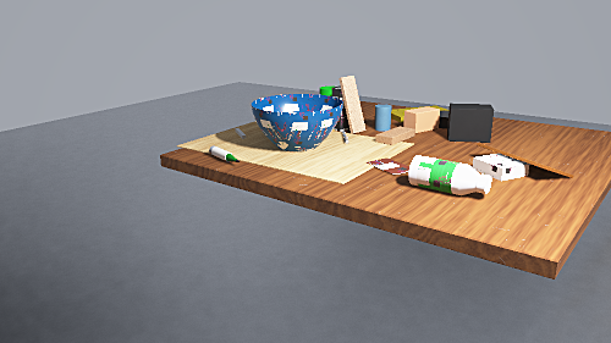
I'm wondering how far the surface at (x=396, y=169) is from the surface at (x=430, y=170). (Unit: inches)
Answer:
~4.9 inches
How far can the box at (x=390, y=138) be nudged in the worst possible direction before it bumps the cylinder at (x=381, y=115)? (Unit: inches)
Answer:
~1.6 inches
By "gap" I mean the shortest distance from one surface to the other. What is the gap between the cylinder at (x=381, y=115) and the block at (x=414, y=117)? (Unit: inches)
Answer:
~1.2 inches
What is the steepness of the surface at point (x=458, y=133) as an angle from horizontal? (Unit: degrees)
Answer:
~90 degrees
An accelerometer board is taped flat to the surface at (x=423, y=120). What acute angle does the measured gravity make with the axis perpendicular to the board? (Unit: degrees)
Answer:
~90 degrees
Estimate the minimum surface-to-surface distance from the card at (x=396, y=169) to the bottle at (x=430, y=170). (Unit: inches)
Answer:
~1.7 inches
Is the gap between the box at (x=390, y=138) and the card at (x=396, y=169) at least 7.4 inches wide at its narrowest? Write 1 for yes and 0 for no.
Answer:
0
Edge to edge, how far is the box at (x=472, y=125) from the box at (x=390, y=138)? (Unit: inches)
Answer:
~2.8 inches
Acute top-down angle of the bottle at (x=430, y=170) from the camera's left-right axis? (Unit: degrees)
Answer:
~37 degrees
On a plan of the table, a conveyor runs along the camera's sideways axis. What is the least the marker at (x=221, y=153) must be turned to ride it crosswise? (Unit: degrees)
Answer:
~38 degrees
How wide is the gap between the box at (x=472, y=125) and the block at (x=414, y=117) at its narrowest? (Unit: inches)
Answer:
~2.0 inches
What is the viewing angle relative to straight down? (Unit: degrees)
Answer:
~71 degrees
